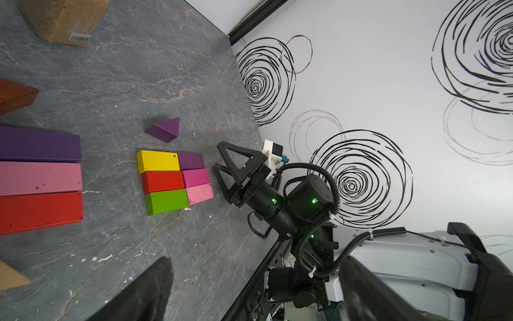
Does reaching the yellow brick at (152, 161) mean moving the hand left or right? left
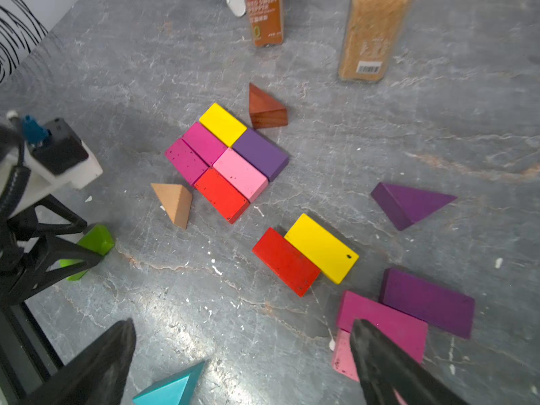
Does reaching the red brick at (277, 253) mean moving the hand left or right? right
